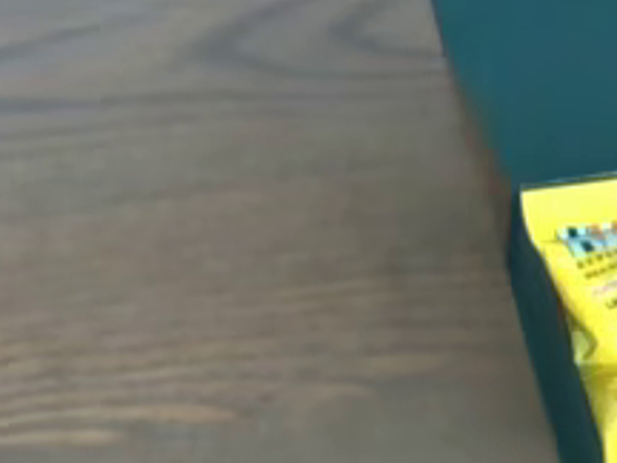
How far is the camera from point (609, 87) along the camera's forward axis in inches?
20.55

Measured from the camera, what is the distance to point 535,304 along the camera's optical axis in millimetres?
460

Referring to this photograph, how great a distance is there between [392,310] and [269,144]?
5.42 inches

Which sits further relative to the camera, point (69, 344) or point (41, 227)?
point (41, 227)

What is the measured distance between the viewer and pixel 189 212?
575 millimetres

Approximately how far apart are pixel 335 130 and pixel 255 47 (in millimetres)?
86

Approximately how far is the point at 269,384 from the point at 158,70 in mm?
233

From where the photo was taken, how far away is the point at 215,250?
1.838 ft

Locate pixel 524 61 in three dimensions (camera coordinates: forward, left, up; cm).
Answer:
(56.9, -13.4, 10.5)

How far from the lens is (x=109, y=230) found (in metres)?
0.578

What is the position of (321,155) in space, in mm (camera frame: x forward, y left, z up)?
(581, -10, 46)

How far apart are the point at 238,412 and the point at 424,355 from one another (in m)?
0.105

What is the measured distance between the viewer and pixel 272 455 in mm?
494

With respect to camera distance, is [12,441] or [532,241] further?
[12,441]

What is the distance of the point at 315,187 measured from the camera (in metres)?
0.571

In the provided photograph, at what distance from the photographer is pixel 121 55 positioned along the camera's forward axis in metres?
0.643

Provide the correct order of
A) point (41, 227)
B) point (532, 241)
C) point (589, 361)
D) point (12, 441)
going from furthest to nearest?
point (41, 227) → point (12, 441) → point (532, 241) → point (589, 361)

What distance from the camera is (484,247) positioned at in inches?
21.03

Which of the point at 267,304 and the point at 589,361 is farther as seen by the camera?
the point at 267,304

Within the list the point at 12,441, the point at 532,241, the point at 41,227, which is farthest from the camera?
the point at 41,227

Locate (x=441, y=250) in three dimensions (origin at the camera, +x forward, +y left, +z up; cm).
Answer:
(53.7, -7.8, -1.1)

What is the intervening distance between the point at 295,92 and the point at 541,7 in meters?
0.171
